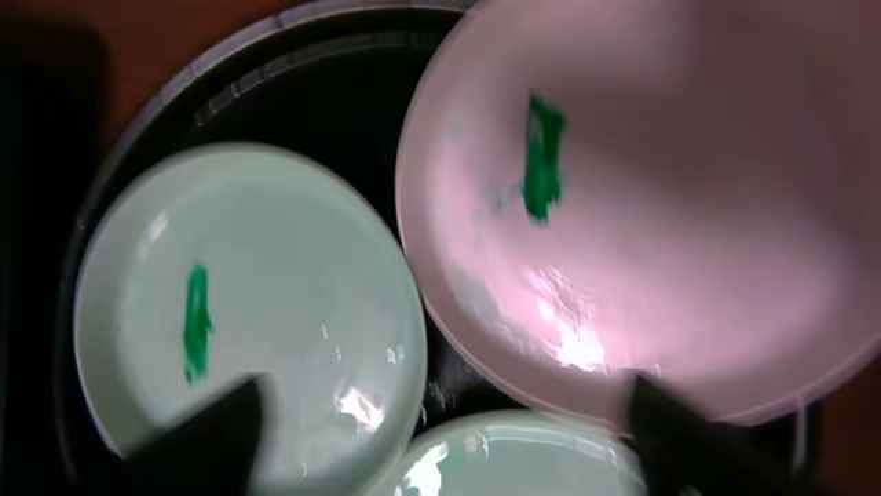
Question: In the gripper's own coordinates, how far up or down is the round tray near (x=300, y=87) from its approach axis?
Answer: up 5.1 cm

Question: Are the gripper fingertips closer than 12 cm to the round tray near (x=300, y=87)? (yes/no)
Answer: no

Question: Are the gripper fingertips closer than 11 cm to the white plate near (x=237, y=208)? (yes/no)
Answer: no

